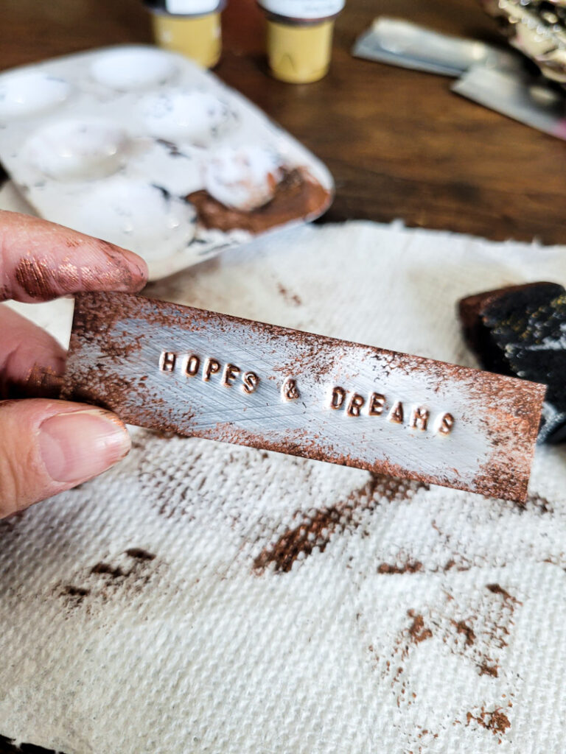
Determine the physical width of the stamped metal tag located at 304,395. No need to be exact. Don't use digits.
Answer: nineteen millimetres
